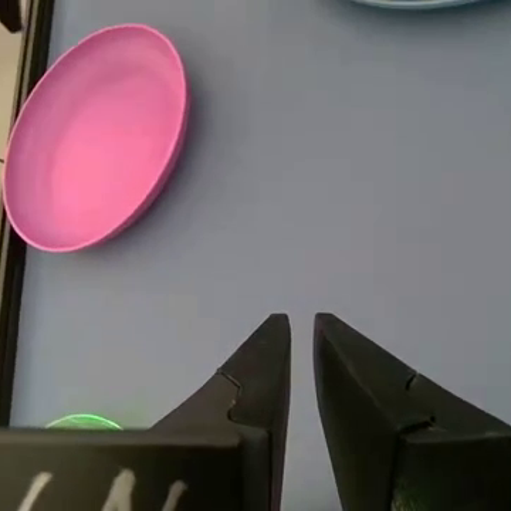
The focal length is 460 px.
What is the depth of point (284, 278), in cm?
27.8
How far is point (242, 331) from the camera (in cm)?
28.3
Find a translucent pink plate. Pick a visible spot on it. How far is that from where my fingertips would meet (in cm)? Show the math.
Where the fingertips would meet: pixel (306, 340), depth ~ 11.0 cm
Translucent pink plate: pixel (97, 135), depth ~ 39.4 cm
Ahead = object depth - fingertip depth = 39.4 - 11.0 = 28.4 cm
Right of the fingertips ~ -15.3 cm
Down from the fingertips ~ -12.6 cm
Total distance = sqrt(ahead**2 + right**2 + down**2) = sqrt(28.4**2 + (-15.3)**2 + (-12.6)**2) = 34.6 cm
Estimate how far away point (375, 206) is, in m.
0.263
